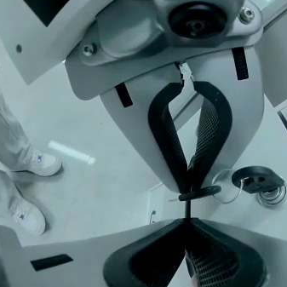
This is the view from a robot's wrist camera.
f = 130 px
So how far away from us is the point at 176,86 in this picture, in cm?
about 9.6 cm
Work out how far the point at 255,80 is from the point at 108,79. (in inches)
about 4.5 in
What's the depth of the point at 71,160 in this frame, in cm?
about 65.8 cm
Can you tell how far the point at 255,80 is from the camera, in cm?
about 7.1 cm
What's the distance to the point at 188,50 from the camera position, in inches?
about 3.0 in
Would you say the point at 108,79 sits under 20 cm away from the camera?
yes
